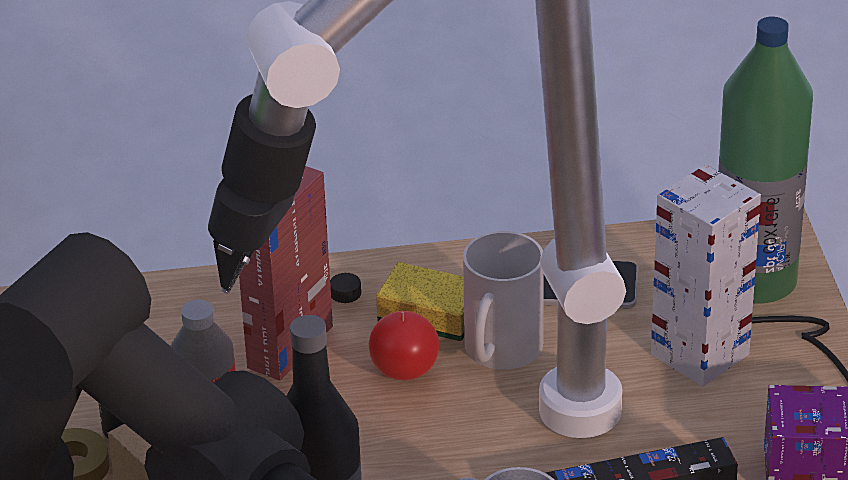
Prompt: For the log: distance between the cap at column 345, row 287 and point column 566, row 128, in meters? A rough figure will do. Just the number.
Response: 0.5

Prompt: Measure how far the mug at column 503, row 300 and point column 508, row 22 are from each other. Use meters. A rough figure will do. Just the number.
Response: 1.7

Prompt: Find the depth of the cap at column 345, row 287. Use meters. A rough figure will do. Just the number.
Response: 2.6

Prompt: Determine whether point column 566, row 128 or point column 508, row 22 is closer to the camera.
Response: point column 566, row 128

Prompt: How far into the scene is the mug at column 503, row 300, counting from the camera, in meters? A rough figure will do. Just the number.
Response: 2.5

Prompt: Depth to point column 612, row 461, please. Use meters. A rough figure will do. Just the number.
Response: 2.3

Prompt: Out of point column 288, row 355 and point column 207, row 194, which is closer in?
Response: point column 288, row 355

